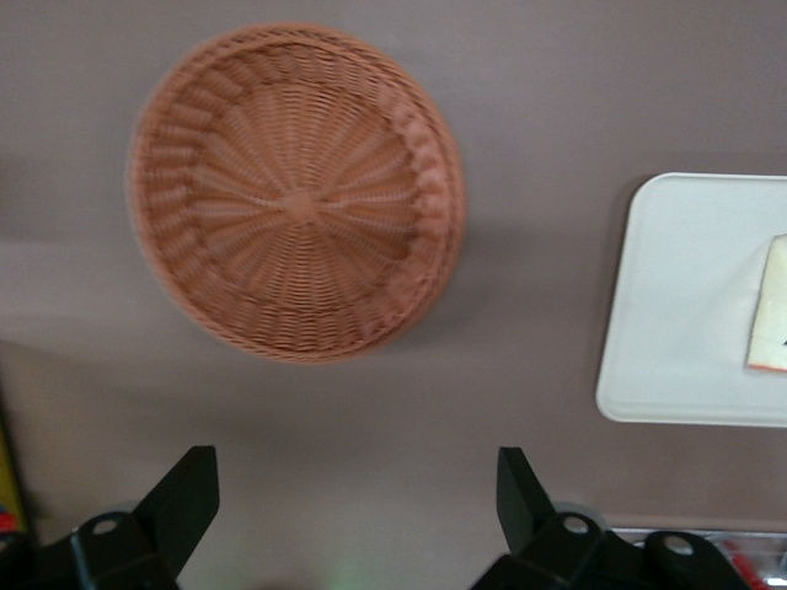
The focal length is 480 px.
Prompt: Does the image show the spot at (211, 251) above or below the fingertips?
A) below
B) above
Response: B)

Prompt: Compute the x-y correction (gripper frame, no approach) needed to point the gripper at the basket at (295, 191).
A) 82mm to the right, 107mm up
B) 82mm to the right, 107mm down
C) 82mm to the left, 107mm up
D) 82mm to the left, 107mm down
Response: C)

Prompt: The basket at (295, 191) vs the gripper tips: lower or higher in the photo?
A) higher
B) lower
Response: A)

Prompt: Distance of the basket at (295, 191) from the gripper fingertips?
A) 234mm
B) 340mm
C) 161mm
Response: B)

